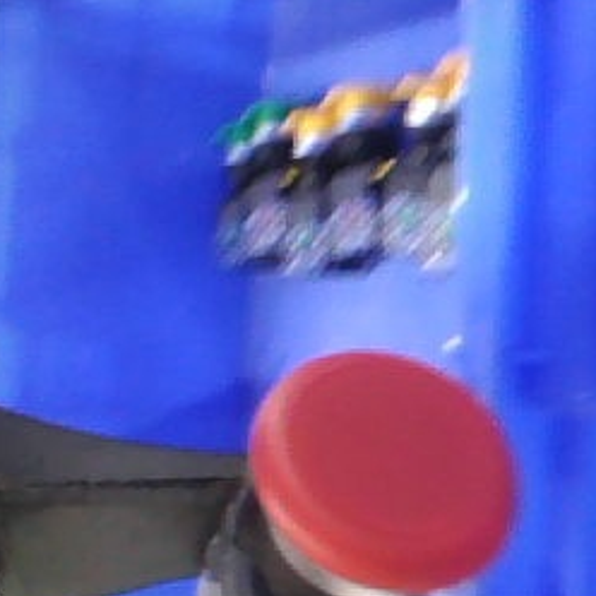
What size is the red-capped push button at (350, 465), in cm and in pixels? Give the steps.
Real size ≈ 3.3 cm
Opposite edges: (251, 447), (516, 496)
Size in pixels = √((516 - 251)² + (496 - 447)²) = 269 px
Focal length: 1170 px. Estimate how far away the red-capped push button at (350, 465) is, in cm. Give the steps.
Depth = focal length · real size / size in pixels = 1170 · 3.3 / 269 = 14.4 cm
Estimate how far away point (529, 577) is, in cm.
22.0
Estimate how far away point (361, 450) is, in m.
0.144
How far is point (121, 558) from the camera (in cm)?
20.3
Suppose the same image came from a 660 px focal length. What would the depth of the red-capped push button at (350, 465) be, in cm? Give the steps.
Depth = focal length · real size / size in pixels = 660 · 3.3 / 269 = 8.1 cm
